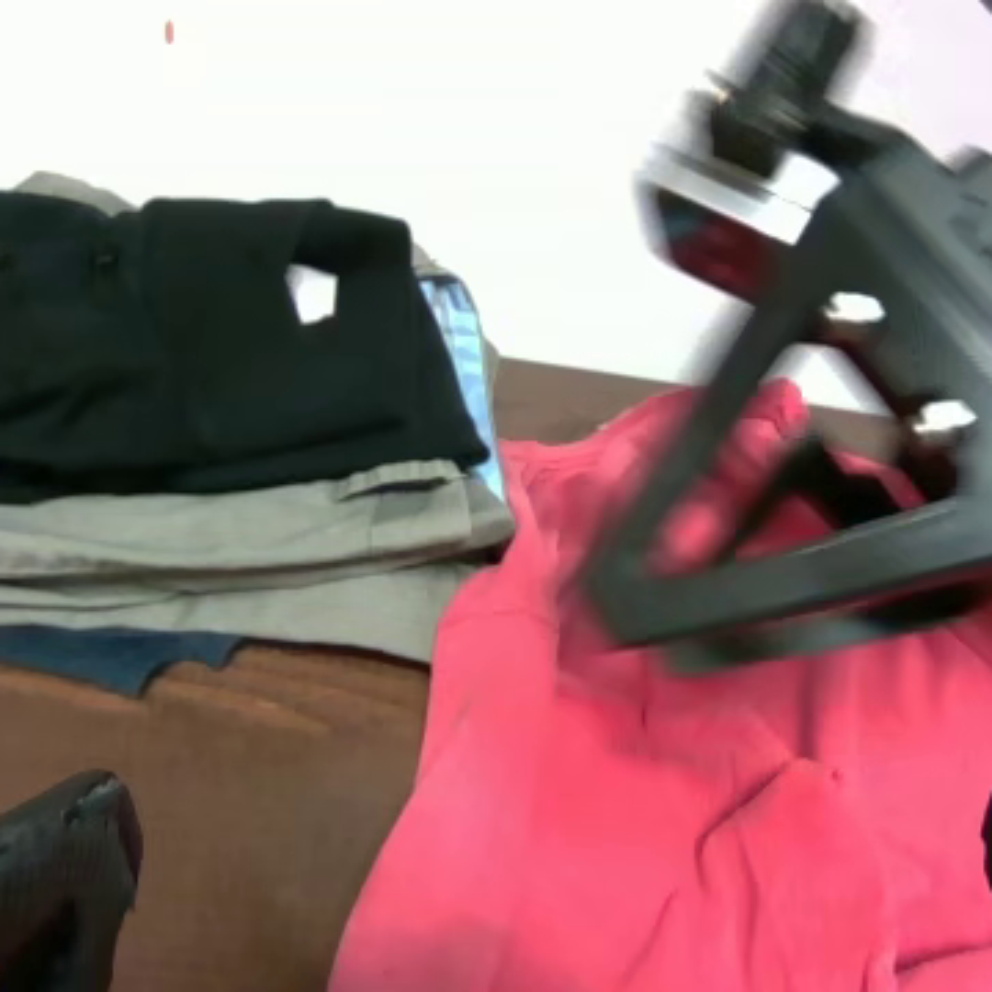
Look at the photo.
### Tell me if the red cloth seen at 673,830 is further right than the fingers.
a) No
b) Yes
b) Yes

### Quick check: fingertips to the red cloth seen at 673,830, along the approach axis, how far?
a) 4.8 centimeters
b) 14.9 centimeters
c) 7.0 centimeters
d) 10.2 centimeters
b) 14.9 centimeters

